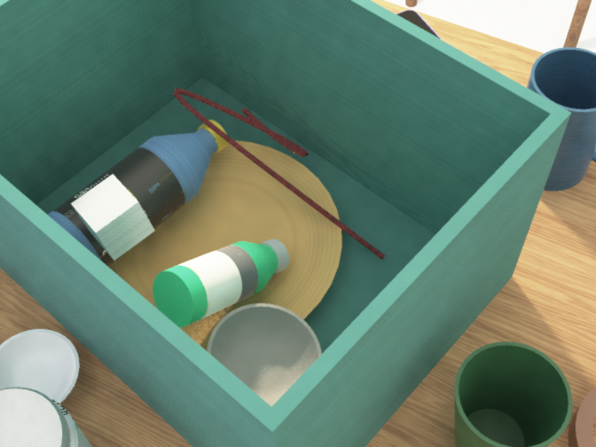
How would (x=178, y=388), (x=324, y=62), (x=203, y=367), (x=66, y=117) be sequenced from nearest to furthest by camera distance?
(x=203, y=367), (x=178, y=388), (x=324, y=62), (x=66, y=117)

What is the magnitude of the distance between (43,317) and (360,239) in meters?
0.291

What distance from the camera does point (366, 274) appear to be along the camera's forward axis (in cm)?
74.7

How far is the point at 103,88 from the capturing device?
2.566 feet

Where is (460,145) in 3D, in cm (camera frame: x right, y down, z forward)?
(12.9, -6.2, 65.5)

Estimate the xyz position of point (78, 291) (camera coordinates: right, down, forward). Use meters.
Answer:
(-0.150, 0.046, 0.569)

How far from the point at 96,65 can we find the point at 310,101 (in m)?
0.199

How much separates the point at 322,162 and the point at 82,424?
333mm

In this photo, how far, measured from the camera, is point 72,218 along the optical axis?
69.2cm

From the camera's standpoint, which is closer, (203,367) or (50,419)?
(203,367)

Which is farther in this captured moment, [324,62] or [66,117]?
[66,117]

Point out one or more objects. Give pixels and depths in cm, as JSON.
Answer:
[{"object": "cup", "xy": [510, 398], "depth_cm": 65.1}, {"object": "cube", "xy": [113, 216], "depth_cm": 64.2}, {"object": "bottle", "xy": [217, 279], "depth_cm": 65.6}]

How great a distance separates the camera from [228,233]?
0.772 m

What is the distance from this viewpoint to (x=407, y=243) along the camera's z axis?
765 millimetres

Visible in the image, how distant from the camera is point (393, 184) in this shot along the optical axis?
76.4 cm

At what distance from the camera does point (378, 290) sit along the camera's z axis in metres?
0.737

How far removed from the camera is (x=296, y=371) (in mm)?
680

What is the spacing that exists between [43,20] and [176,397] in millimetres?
332
